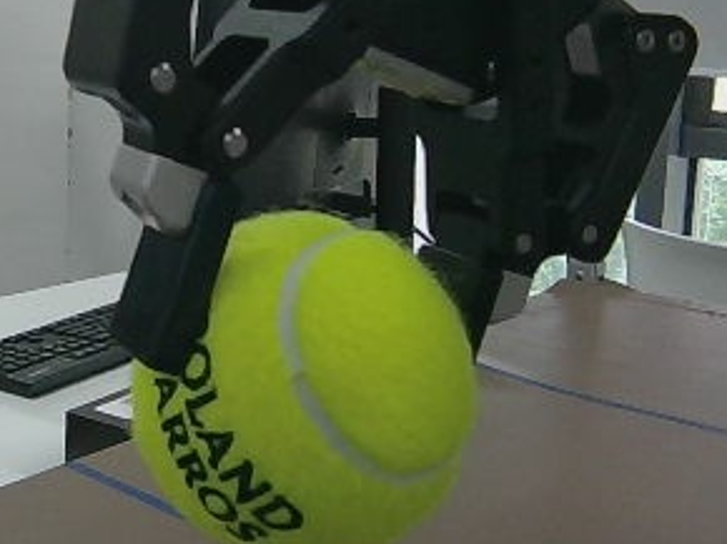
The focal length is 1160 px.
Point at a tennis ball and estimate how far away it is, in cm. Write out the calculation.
Position in the image: (307, 437)
Endpoints: (214, 535), (415, 259)
Size in the image = √((415 − 214)² + (535 − 259)²) = 341 px
Real size ≈ 6.1 cm
Distance from the camera = focal length × real size ÷ size in the image = 1160 × 6.1 ÷ 341 = 20.8 cm
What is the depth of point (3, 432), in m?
1.10
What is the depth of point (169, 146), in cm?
19.0
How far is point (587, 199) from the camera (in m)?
0.24
